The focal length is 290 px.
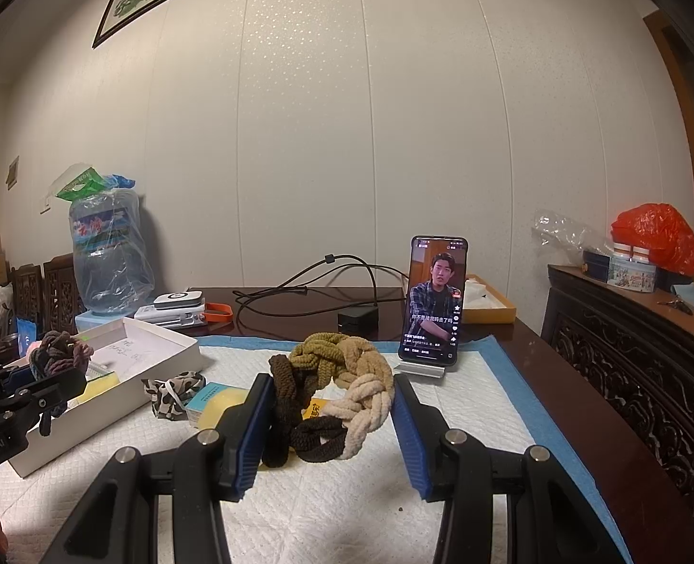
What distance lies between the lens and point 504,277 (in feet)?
2.496

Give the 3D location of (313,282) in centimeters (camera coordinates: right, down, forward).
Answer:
(-9.6, 0.2, 83.0)

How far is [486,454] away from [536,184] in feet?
2.853

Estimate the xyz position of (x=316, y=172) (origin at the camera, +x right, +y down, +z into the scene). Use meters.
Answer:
(-0.080, -0.299, 0.763)

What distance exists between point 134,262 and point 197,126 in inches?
18.75

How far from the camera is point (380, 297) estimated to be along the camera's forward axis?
0.688m

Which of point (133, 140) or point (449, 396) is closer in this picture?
point (449, 396)

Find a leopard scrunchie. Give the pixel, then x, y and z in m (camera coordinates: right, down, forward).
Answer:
(172, 392), at (-0.168, 0.104, 0.233)

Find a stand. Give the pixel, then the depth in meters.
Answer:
(420,369), 0.325 meters

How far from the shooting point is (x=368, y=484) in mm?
180

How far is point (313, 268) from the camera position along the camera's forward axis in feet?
2.693

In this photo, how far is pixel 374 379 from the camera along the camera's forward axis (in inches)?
4.13

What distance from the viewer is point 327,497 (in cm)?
16.8

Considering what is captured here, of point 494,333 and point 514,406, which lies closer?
point 514,406

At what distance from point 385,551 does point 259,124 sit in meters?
0.927

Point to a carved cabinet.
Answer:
[645,363]

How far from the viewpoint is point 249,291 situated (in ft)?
2.556

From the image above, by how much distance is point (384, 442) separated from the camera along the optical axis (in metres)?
0.227

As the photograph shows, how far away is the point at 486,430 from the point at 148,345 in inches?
19.62

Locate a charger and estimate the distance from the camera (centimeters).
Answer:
(357, 319), 44.6 centimeters

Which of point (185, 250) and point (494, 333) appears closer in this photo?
point (494, 333)
